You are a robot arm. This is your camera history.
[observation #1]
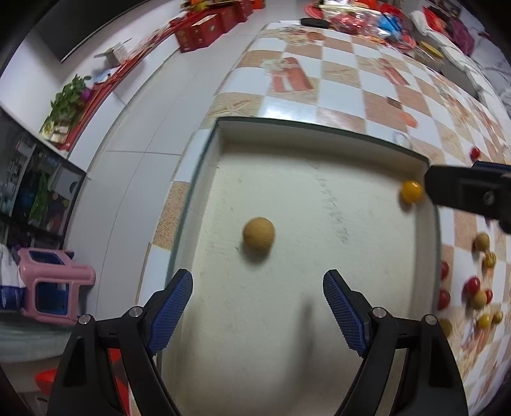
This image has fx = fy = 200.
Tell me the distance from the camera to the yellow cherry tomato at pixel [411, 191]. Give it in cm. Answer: 14.1 cm
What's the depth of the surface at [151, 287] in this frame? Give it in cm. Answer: 15.5 cm
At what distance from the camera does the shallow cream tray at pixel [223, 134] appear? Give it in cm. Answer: 17.3 cm
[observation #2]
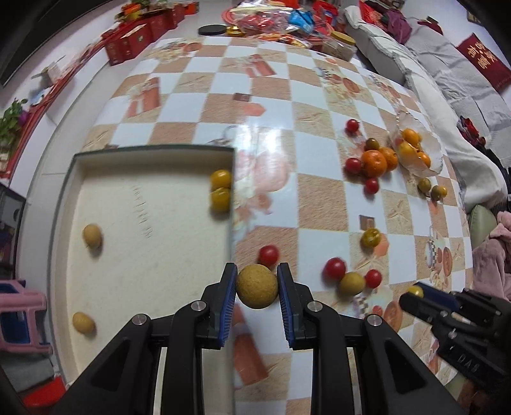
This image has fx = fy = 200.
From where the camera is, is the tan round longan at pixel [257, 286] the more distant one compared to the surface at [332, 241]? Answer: no
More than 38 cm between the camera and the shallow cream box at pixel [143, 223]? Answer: no
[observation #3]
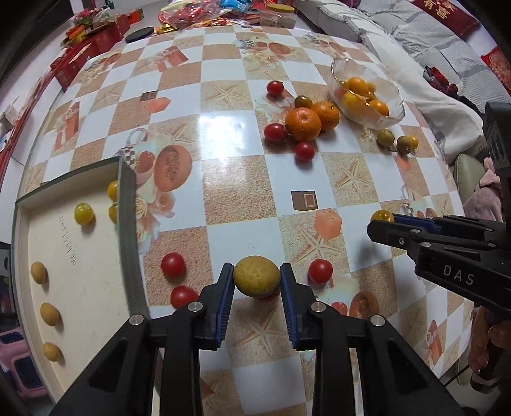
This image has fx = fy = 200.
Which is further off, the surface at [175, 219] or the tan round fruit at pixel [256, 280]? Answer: the surface at [175, 219]
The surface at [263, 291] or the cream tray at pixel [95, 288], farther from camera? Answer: the cream tray at pixel [95, 288]
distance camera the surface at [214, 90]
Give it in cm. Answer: 20.9 cm
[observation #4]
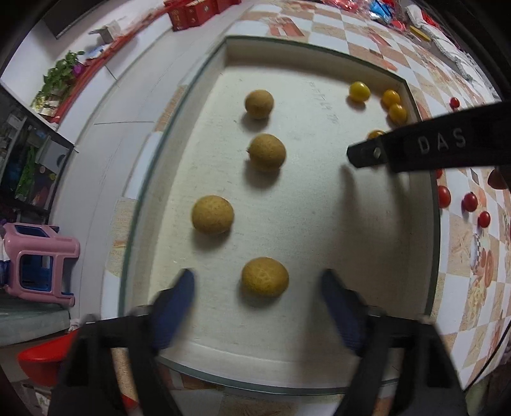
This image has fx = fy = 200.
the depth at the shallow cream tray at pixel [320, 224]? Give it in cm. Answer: 13.1 cm
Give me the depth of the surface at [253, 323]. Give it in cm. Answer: 11.9 cm
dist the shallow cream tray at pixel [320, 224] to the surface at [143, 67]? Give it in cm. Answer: 164.2 cm
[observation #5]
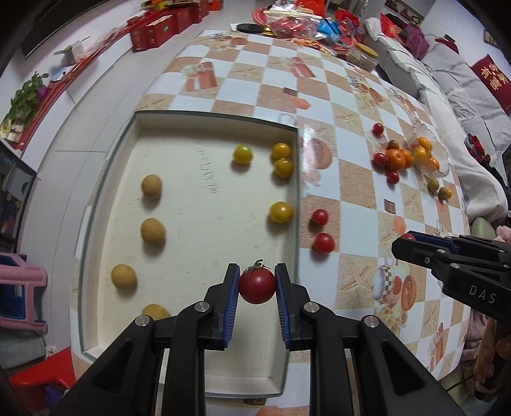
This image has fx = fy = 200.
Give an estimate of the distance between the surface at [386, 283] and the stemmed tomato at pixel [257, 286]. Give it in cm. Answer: 20.5 cm
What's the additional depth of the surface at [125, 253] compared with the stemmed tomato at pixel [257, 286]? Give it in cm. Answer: 6.5 cm
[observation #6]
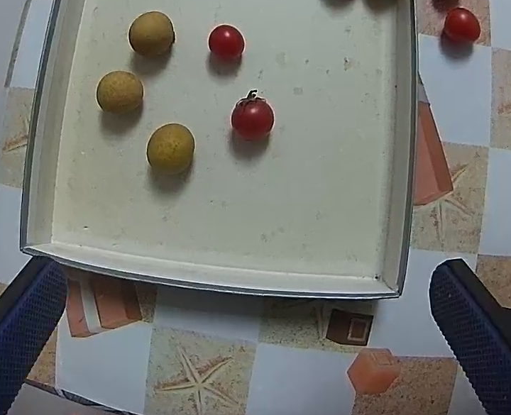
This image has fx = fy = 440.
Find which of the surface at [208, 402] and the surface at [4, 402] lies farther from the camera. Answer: the surface at [208, 402]
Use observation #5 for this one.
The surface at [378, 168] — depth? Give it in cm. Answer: 26.2 cm
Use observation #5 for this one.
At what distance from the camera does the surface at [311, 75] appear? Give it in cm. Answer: 31.2 cm
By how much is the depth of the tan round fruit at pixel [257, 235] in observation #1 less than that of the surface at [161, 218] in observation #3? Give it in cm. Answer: 2.9 cm
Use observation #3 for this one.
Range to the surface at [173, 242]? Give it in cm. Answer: 16.0 cm
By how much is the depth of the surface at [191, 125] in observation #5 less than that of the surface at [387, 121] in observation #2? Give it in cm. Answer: 7.4 cm
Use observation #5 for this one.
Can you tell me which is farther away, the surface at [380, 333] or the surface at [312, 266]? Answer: the surface at [312, 266]
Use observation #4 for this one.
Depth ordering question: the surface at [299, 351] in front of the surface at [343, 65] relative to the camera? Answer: yes
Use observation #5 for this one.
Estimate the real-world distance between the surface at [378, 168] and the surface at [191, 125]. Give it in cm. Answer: 27.9 cm
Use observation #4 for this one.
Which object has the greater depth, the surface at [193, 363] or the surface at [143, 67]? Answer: the surface at [143, 67]
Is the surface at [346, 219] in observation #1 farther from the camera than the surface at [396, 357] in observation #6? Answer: no
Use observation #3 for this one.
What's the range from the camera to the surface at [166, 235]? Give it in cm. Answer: 16.0 cm
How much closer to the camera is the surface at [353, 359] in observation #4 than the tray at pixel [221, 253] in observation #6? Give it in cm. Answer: 13.7 cm
